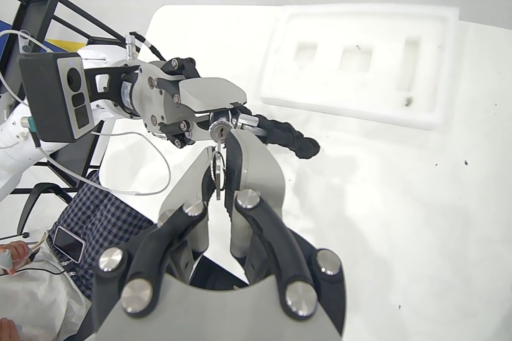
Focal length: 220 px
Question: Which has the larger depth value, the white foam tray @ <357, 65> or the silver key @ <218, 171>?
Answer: the white foam tray

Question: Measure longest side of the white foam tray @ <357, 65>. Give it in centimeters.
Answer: roughly 33cm

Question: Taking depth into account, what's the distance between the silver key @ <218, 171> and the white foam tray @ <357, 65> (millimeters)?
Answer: roughly 407mm

